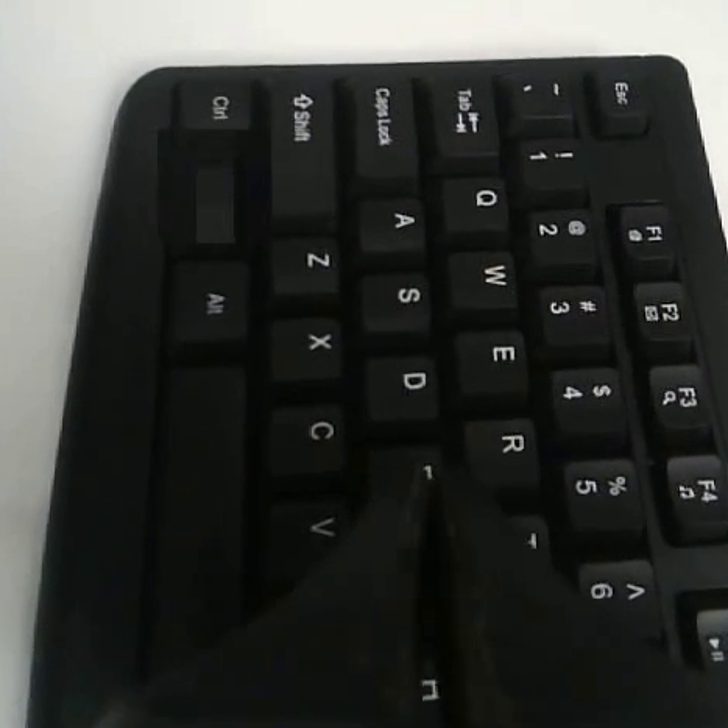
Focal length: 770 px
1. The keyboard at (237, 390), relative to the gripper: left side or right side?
left
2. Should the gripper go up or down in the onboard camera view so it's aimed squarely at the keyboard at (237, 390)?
up
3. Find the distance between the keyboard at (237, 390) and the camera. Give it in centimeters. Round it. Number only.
15
